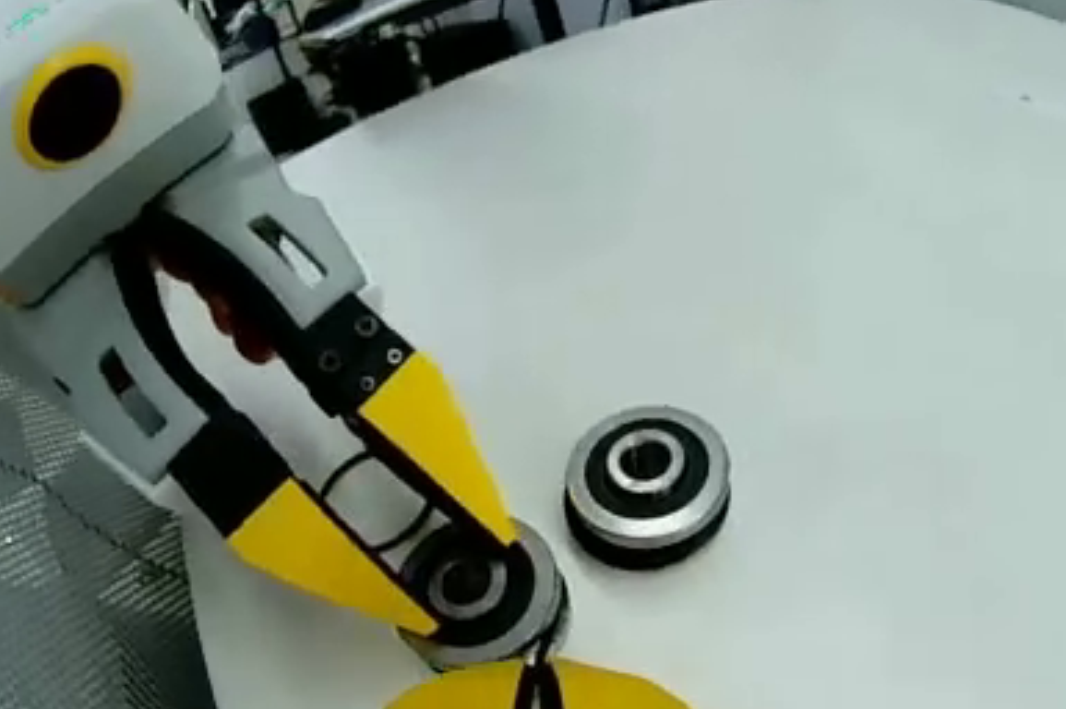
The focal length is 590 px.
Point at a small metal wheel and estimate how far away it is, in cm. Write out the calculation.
Location: (646, 494)
Opposite edges: (566, 488), (729, 488)
Apparent size = 729 - 566 = 163 px
Real size ≈ 4.1 cm
Distance = focal length · real size / apparent size = 590 · 4.1 / 163 = 14.8 cm
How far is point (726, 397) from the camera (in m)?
0.178
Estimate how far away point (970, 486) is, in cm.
13.2
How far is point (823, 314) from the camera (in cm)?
19.3
